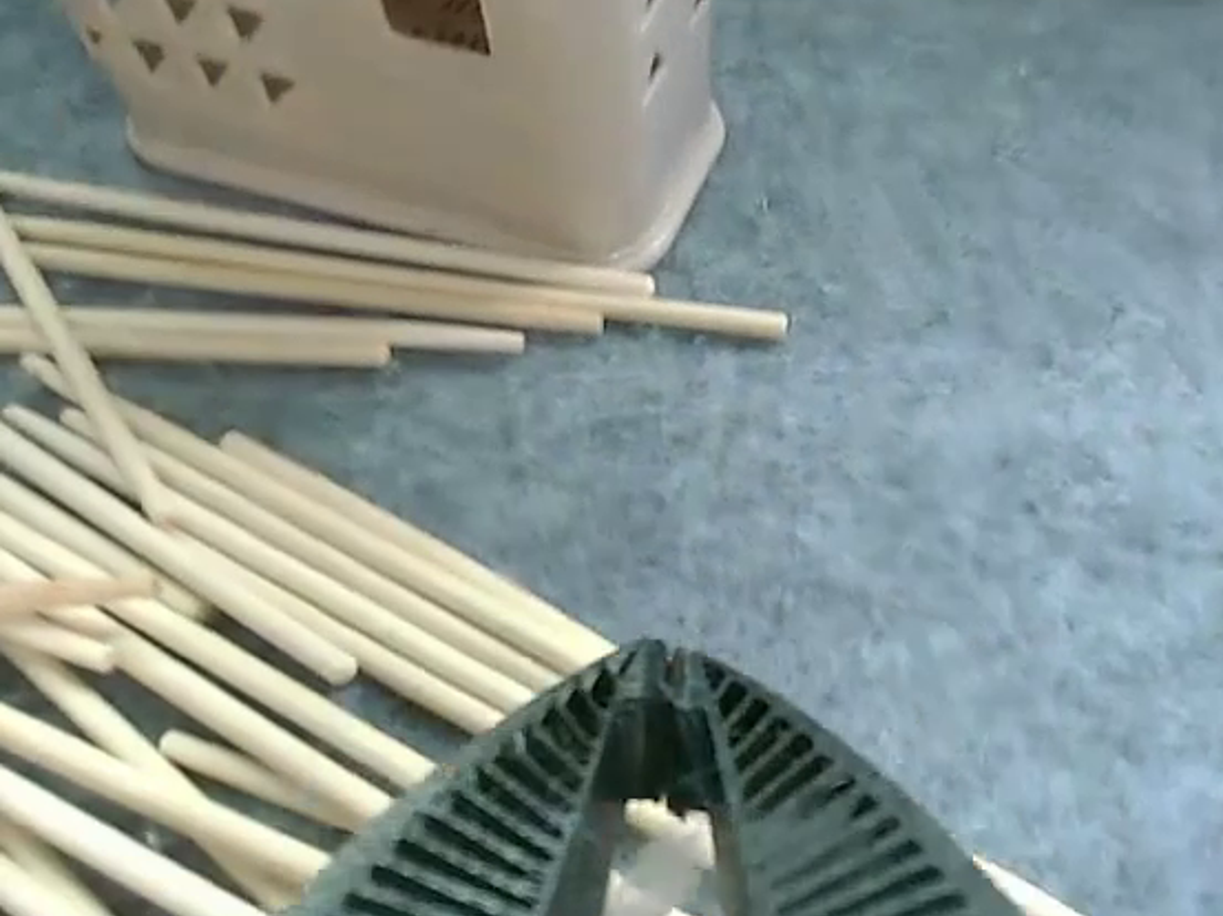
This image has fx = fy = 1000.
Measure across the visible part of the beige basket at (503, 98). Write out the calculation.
Real span ≈ 13.9 cm
Opposite edges: (129, 108), (715, 108)
Apparent span = 715 - 129 = 586 px
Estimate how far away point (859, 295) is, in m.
0.232
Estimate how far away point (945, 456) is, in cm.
20.8
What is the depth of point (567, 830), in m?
0.094
